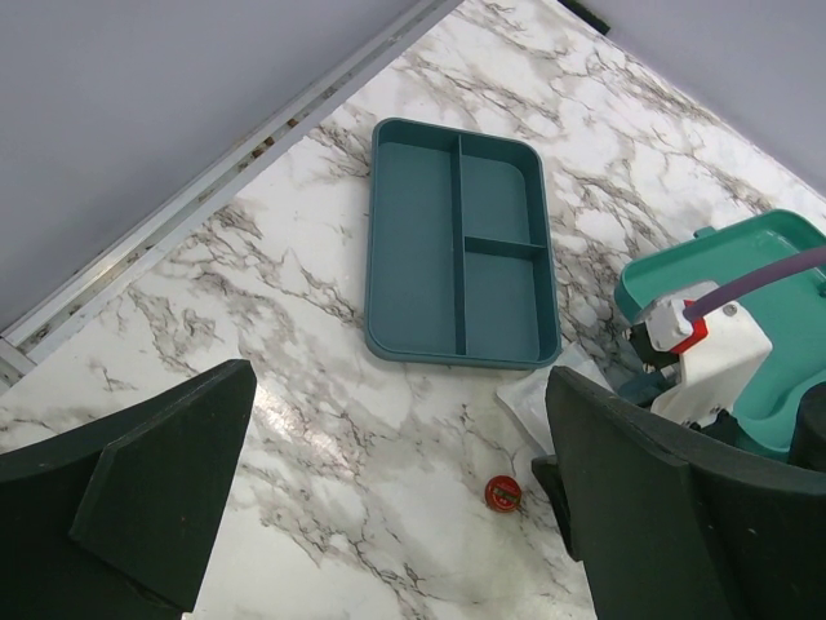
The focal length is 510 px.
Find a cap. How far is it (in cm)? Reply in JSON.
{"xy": [501, 492], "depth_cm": 36.4}
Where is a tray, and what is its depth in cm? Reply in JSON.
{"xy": [461, 246], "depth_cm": 41.8}
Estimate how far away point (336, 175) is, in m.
0.435
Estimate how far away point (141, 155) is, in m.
0.374
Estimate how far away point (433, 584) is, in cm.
33.9
